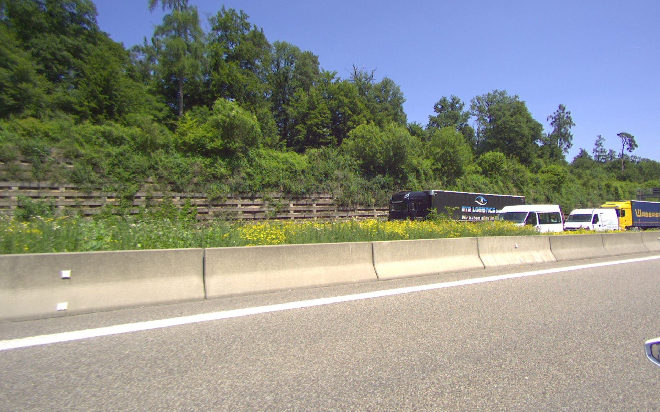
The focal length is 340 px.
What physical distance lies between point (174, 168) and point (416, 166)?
1036 inches

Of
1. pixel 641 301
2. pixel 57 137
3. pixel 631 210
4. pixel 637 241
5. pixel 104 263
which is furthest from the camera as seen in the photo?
pixel 631 210

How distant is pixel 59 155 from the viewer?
23465 mm

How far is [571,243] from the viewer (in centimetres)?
1166

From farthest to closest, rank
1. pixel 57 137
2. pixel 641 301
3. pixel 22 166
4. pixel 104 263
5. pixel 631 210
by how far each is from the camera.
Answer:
pixel 631 210, pixel 57 137, pixel 22 166, pixel 641 301, pixel 104 263

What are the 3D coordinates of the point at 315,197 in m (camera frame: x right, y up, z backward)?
(-1.70, 0.99, -32.72)

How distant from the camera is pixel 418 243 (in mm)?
8127

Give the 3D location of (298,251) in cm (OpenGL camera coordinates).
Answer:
(-67, -81, -656)

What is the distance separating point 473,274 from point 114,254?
7.22 meters

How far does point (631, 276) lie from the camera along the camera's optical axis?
8.27 m

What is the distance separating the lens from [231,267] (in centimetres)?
590

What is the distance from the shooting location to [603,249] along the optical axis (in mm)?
12508

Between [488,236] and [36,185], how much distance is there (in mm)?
27382

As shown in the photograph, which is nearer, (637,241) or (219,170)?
(637,241)

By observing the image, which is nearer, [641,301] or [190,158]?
[641,301]

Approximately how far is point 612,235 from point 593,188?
207ft

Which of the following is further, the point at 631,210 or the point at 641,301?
the point at 631,210

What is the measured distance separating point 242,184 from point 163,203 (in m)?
6.26

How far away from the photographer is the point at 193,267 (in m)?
5.55

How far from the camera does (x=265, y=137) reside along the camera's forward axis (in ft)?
160

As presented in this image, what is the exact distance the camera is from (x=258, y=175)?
3012 centimetres

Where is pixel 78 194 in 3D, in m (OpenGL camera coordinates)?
(-17.78, 0.92, -23.72)

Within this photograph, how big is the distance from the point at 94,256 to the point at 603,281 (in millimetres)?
9923
